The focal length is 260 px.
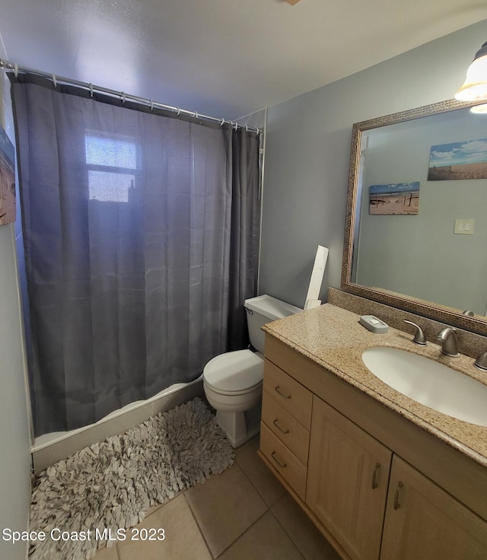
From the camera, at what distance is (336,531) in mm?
988

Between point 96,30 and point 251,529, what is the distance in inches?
89.8

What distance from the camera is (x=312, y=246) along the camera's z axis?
5.56ft

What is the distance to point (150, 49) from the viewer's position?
120 cm

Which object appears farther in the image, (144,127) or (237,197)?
(237,197)

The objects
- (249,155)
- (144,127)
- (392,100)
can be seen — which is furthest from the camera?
(249,155)

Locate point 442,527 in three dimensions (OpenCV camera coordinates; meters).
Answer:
(0.52, 0.65, 0.69)

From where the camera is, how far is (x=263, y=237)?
6.77ft

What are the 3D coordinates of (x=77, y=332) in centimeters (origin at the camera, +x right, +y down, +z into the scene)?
(-93, 29, 147)

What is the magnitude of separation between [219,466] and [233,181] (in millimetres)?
1817

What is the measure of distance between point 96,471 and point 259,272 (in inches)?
63.4

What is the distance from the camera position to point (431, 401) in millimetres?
1003

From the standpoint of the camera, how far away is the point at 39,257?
51.7 inches

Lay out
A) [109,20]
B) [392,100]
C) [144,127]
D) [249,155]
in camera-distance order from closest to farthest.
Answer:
[109,20], [392,100], [144,127], [249,155]

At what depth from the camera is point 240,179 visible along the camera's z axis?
74.7 inches

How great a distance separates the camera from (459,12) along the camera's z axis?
95 cm

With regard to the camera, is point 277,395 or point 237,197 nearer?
point 277,395

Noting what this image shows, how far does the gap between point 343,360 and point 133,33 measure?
1.58 meters

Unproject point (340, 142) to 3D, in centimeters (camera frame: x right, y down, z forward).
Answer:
(54, -77, 147)

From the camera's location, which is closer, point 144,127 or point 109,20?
point 109,20

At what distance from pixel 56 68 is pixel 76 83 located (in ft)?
1.03

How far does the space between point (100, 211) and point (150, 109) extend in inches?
26.1

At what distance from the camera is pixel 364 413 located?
861mm
